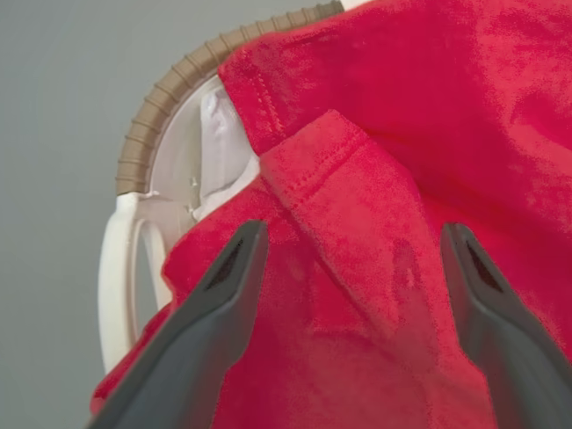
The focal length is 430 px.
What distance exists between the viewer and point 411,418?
0.475 feet

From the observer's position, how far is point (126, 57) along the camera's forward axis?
34.4cm

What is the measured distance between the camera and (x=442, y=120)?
13.8 cm

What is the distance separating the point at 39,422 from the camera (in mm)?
317

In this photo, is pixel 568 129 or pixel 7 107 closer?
pixel 568 129

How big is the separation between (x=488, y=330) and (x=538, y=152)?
0.269 ft

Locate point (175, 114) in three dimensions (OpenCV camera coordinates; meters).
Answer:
(-0.045, -0.042, 0.184)

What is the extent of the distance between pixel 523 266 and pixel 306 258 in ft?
0.274

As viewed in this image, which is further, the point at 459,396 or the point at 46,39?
the point at 46,39

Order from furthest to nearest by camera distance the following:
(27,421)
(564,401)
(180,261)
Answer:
(27,421)
(180,261)
(564,401)

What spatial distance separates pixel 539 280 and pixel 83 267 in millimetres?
299

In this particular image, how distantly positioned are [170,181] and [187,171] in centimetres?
1.2

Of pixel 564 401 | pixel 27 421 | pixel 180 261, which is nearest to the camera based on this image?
pixel 564 401

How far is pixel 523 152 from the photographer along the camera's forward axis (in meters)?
0.127

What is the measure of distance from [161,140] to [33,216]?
20.3 cm

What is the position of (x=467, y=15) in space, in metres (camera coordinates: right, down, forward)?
(0.055, -0.061, 0.124)

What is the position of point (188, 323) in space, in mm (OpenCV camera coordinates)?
(-17, 19, 79)

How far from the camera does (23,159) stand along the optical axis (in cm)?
33.8

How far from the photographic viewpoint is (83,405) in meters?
0.316

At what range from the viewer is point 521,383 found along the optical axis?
0.062 meters

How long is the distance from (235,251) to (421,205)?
82 millimetres

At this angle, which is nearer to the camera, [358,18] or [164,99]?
[358,18]

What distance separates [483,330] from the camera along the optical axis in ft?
0.245
